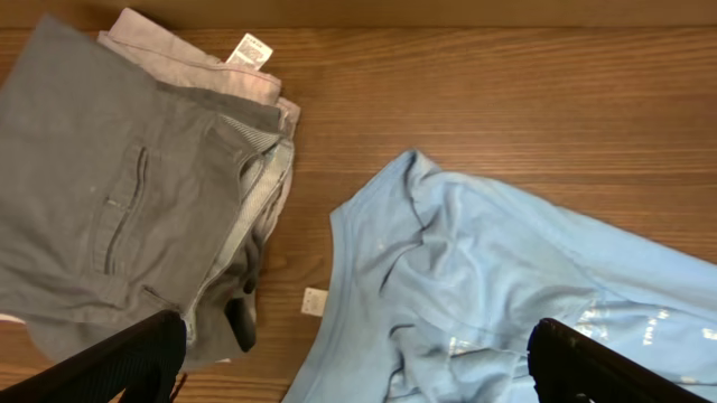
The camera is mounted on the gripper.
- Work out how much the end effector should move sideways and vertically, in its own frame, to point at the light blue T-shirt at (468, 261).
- Shift 10.9 centimetres to the right and 14.2 centimetres down.
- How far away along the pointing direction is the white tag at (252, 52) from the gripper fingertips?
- Around 36.7 centimetres forward.
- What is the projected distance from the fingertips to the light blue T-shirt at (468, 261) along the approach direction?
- Looks like 23.1 centimetres.
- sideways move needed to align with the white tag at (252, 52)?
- Probably 12.0 centimetres to the left.
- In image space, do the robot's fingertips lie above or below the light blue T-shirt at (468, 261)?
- The robot's fingertips appear below the light blue T-shirt at (468, 261) in the image.
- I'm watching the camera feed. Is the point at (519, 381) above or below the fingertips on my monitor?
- In the camera image, the point at (519, 381) is below the fingertips.
